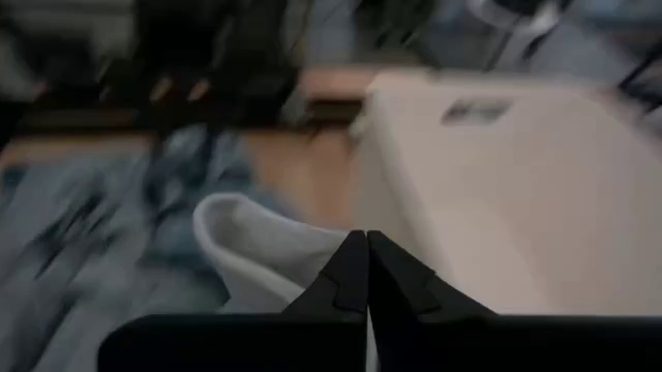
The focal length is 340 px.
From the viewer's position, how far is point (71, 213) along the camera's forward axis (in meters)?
0.35

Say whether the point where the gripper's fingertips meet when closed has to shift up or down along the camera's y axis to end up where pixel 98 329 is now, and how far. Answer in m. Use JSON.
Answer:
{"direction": "down", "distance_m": 0.100}

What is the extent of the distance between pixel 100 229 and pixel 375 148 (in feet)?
0.89

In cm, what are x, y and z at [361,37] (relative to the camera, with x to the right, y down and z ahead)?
(18.2, -95.3, 212.8)

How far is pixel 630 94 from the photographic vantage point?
194.3cm

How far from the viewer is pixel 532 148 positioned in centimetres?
44.0

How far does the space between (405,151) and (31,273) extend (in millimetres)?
386

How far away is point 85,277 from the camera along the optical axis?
29.4 cm

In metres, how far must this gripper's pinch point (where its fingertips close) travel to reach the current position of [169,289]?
0.26

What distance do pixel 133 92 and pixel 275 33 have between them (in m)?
0.25

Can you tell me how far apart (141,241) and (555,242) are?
493 mm

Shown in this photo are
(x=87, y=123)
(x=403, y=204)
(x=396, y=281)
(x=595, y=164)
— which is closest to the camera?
(x=396, y=281)

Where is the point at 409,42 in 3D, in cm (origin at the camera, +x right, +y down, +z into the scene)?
(49.4, -93.7, 216.4)

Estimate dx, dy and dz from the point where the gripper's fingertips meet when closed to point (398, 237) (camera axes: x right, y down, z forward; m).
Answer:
(0.041, 0.021, 0.156)

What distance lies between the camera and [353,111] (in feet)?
2.08

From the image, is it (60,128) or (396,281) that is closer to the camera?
(396,281)

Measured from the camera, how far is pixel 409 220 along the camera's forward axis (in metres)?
0.25

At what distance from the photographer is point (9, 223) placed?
34.7cm

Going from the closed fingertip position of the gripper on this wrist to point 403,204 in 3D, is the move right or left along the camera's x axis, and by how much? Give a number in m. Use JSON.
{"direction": "right", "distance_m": 0.043}

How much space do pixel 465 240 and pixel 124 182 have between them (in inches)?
18.04

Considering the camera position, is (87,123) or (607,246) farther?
(87,123)

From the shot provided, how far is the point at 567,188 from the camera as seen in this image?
413 millimetres

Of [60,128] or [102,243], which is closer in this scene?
[102,243]

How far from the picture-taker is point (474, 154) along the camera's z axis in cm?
42.9

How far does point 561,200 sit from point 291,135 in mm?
417

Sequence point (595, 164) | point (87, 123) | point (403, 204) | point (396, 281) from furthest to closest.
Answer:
point (87, 123), point (595, 164), point (403, 204), point (396, 281)

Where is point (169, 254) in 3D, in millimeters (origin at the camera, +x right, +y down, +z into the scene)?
(-152, 63, 310)
